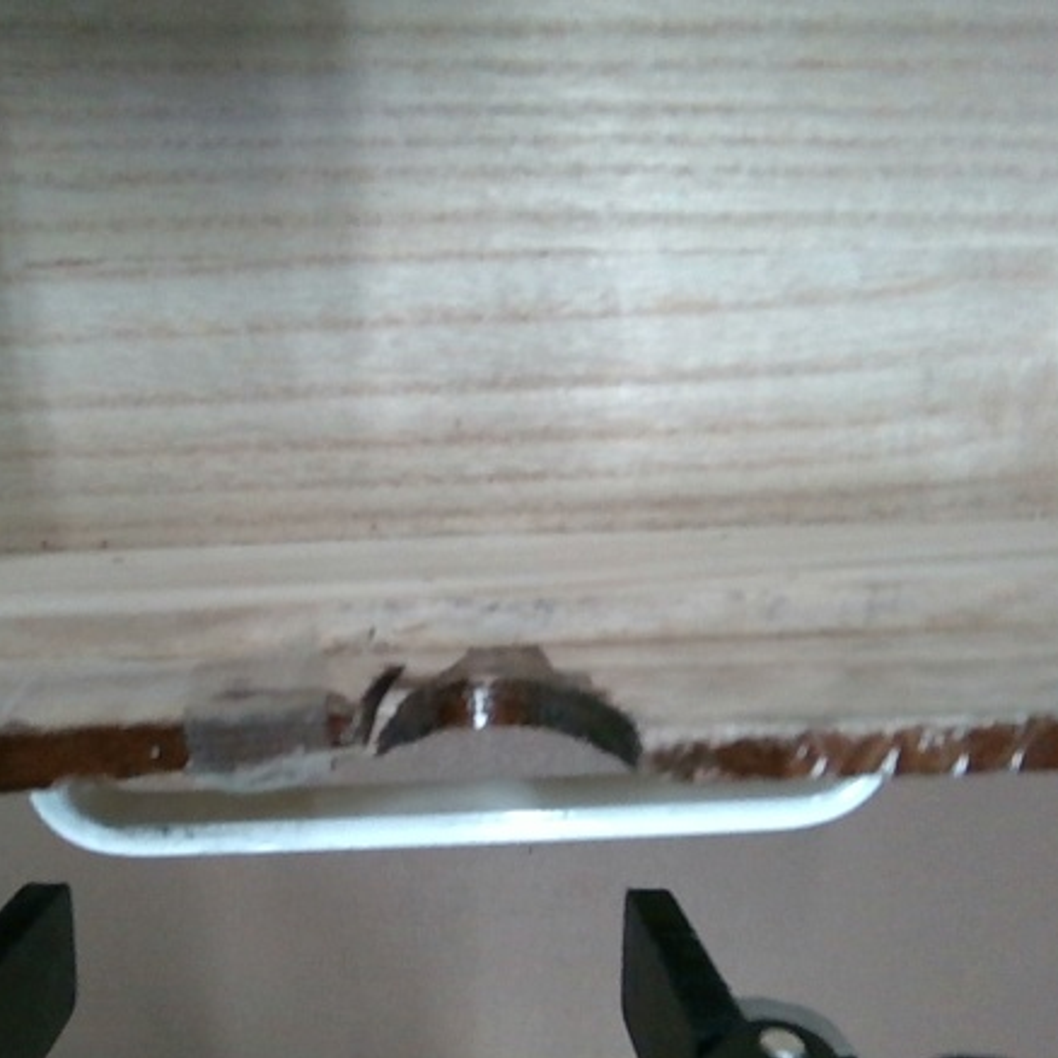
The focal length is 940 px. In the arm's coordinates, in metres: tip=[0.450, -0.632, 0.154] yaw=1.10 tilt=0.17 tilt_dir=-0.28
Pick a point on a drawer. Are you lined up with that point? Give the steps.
Drawer: at (469, 291)
Spot straight below the gripper: (352, 818)
Offset right in the image ≈ 0.026 m
Offset up in the image ≈ 0.112 m
Image right, in the arm's axes = (cos(yaw), sin(yaw)) = (cos(1.10), sin(1.10)) = (0.454, 0.891)
Image up, in the arm's axes = (-sin(yaw), cos(yaw)) = (-0.891, 0.454)
Move = offset right × image right + offset up × image up = 0.026 × (0.454, 0.891) + 0.112 × (-0.891, 0.454) = (-0.088, 0.074) m
Target = tip + move = (0.450, -0.632) + (-0.088, 0.074) = (0.362, -0.558) m
Length of the move = √((-0.088)² + 0.074²) = 0.115 m
Lined up (within 0.02 m)? 0.115 ≥ 0.02, so no
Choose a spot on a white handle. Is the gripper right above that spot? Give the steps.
White handle: at (460, 820)
Spot straight below the gripper: (352, 818)
Offset right in the image ≈ 0.021 m
Offset up in the image ≈ 0.015 m
Image right, in the arm's axes = (cos(yaw), sin(yaw)) = (cos(1.10), sin(1.10)) = (0.454, 0.891)
Image up, in the arm's axes = (-sin(yaw), cos(yaw)) = (-0.891, 0.454)
Move = offset right × image right + offset up × image up = 0.021 × (0.454, 0.891) + 0.015 × (-0.891, 0.454) = (-0.004, 0.026) m
Target = tip + move = (0.450, -0.632) + (-0.004, 0.026) = (0.446, -0.606) m
Length of the move = √((-0.004)² + 0.026²) = 0.026 m
Lined up (within 0.02 m)? 0.026 ≥ 0.02, so no
